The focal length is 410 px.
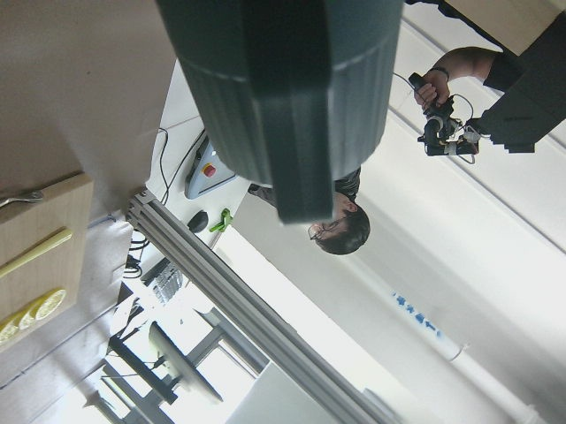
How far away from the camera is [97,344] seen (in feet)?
3.564

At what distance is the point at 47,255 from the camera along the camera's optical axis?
0.537 m

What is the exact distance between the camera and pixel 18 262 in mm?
489

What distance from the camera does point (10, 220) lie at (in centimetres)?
43.0

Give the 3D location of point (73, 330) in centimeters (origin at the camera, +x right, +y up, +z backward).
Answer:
(-44.9, -25.0, -88.0)

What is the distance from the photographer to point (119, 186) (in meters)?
0.590

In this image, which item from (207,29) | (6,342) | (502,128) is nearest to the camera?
(207,29)

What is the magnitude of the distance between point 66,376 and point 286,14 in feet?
4.007

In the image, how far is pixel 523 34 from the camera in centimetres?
78.2

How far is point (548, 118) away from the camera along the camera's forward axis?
0.829m

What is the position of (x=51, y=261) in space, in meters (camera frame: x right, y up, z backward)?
(-0.315, -0.063, -0.558)

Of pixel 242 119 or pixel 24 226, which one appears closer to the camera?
pixel 242 119

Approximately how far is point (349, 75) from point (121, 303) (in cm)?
113.9

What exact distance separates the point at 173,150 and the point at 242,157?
792 mm

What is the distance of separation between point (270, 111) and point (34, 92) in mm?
346

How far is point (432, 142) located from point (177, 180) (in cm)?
64.0

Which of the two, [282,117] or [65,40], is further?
[65,40]

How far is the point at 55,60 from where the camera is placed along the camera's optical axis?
13.84 inches

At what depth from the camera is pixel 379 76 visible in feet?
0.357

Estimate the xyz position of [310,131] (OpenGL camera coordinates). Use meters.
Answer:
(0.007, 0.021, -0.102)

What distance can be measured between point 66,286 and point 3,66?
1.394 feet

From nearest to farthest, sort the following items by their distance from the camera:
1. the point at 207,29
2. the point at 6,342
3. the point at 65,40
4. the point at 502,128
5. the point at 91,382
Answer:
the point at 207,29 < the point at 65,40 < the point at 6,342 < the point at 502,128 < the point at 91,382
